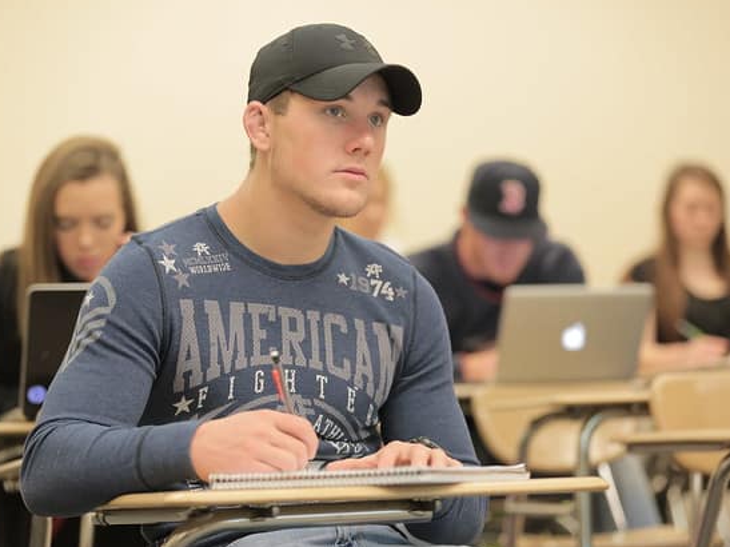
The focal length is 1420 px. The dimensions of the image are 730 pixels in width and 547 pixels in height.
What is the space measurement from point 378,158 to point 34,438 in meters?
0.59

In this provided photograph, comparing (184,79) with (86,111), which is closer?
(184,79)

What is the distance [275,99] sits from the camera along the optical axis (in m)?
1.93

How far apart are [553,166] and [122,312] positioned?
14.2 feet

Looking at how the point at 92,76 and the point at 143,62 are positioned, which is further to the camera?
the point at 92,76

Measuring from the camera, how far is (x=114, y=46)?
122 inches

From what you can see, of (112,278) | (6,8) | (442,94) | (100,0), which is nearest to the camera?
(112,278)

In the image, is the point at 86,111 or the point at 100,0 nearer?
the point at 100,0

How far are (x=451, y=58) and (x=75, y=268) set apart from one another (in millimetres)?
1950

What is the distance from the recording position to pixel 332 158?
6.21ft

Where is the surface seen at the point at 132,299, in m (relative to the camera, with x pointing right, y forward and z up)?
(-0.30, 1.82, -0.03)

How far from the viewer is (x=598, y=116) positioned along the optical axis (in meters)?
5.99

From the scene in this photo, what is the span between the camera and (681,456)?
12.0 ft

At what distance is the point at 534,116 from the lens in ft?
19.4

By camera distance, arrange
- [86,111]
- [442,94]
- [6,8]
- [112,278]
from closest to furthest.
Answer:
[112,278] < [6,8] < [86,111] < [442,94]

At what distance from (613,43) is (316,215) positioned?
421 cm

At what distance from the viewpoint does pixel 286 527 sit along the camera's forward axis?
5.60ft

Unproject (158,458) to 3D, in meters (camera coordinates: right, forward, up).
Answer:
(-0.23, 1.60, -0.21)

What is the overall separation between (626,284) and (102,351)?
3.72 m

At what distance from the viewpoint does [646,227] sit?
19.9 feet

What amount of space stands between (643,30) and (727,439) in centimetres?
376

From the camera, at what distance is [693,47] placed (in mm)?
6072

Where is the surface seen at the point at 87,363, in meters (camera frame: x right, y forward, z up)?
(-0.34, 1.75, -0.11)
